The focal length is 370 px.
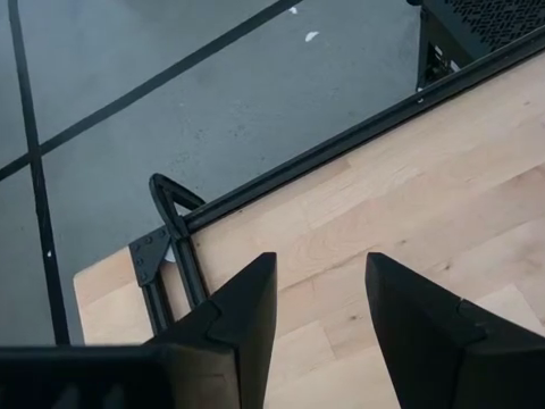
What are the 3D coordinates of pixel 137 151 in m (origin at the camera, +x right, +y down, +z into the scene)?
(-0.619, -0.243, 1.726)

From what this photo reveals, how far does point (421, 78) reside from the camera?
1.01m

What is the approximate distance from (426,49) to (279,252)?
74.8 cm

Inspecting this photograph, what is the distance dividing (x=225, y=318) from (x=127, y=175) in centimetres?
177.3

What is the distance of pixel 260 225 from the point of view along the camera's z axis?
458 millimetres

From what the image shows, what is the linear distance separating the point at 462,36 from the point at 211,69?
1.22m

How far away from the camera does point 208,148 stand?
62.86 inches

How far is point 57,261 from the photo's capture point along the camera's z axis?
171.6 cm

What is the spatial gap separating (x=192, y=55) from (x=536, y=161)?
1.69 metres

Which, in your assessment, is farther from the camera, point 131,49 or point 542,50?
point 131,49

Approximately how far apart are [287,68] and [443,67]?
81.0 cm

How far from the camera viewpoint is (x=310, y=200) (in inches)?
17.50

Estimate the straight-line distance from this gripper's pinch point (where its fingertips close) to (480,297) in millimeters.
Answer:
324

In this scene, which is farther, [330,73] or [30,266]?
[30,266]

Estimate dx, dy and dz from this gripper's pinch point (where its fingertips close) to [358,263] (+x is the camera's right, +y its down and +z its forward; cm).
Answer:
(8.1, 4.5, 29.8)

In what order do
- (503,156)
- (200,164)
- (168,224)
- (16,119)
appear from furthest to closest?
(16,119), (200,164), (168,224), (503,156)

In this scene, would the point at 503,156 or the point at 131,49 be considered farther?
the point at 131,49

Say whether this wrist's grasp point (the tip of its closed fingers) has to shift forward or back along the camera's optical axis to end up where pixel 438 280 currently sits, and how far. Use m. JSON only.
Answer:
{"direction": "forward", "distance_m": 0.265}

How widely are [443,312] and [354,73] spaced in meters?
1.52

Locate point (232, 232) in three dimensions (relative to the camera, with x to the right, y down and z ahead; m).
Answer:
(-0.050, 0.035, 0.468)

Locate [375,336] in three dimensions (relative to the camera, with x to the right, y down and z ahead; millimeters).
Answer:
(108, 139, 380)

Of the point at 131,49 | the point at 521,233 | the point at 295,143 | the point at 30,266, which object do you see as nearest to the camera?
the point at 521,233

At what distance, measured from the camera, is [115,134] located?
5.924 feet

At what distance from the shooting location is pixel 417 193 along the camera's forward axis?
1.328 ft

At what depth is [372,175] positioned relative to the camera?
427 millimetres

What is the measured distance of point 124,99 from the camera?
184.9cm

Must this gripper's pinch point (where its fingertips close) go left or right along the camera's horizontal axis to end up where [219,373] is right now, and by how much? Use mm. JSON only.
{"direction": "left", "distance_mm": 23}
